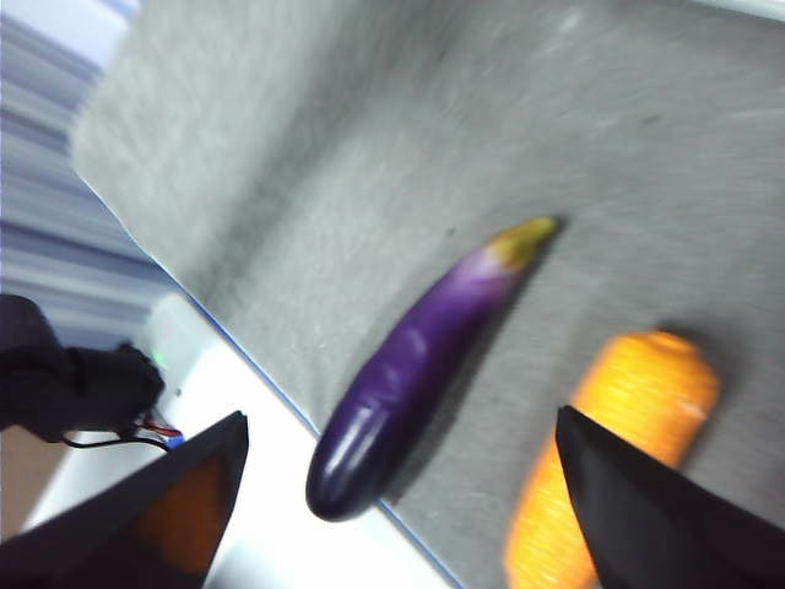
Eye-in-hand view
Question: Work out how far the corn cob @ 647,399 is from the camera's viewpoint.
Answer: roughly 22.5 centimeters

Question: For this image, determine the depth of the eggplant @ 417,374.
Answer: roughly 28.6 centimeters

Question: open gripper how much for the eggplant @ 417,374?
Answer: roughly 4.1 centimeters

